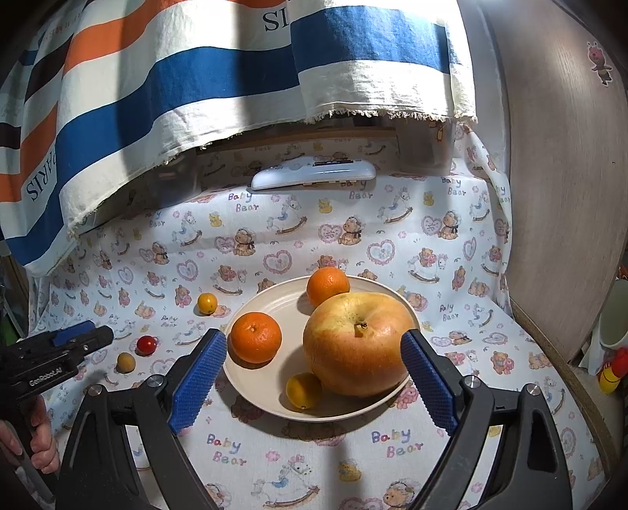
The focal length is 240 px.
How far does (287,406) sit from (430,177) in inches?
11.56

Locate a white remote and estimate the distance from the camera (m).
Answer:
(314, 173), 0.246 m

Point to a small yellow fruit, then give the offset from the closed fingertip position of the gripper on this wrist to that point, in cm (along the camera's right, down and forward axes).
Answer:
[303,390], offset (-0.9, 5.8, 3.3)

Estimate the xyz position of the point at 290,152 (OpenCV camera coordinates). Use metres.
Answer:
(-0.037, -0.179, 0.356)

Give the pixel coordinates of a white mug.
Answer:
[616,314]

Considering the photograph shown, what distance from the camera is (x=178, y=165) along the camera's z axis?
26.1 cm

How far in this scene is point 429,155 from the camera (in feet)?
0.84

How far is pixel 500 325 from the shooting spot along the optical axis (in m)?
0.24

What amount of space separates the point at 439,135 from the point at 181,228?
0.34 m

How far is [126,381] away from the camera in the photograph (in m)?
0.19

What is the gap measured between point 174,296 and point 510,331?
1.535ft

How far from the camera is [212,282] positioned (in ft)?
1.02

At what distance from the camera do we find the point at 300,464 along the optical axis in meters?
0.13

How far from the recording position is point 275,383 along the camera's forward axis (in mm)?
196

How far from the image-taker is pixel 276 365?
21.4 cm

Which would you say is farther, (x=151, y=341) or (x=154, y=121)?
(x=151, y=341)

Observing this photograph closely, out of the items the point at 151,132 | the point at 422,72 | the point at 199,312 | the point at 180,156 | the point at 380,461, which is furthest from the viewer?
the point at 199,312

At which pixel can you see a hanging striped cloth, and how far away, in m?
(177,79), 0.150 m

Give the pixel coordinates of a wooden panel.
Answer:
[561,177]

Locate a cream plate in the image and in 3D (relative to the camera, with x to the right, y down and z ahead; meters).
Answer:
(271, 302), at (-0.052, 0.047, 0.289)

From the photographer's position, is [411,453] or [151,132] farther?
[151,132]

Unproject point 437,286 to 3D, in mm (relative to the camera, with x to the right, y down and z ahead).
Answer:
(158, 29, 280)

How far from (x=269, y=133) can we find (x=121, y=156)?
0.813 ft
